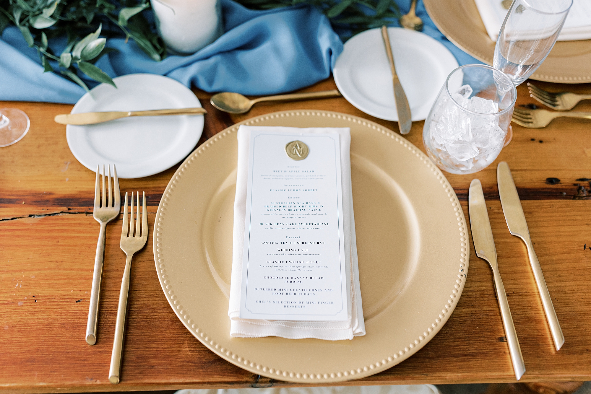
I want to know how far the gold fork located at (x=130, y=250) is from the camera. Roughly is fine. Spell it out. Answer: Five hundred eight millimetres
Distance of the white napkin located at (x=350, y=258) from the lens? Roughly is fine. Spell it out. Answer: Four hundred ninety millimetres
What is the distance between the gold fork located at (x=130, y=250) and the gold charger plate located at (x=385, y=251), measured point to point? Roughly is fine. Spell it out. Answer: Two hundred sixty-nine millimetres
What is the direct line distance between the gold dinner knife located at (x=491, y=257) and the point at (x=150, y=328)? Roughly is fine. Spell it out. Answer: Three hundred fifty-nine millimetres
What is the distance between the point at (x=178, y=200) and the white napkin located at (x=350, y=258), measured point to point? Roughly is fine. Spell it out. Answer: One hundred ninety-five millimetres
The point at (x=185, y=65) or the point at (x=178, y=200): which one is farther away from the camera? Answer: The point at (x=185, y=65)
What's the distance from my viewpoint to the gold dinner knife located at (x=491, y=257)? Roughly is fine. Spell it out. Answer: Five hundred fifteen millimetres
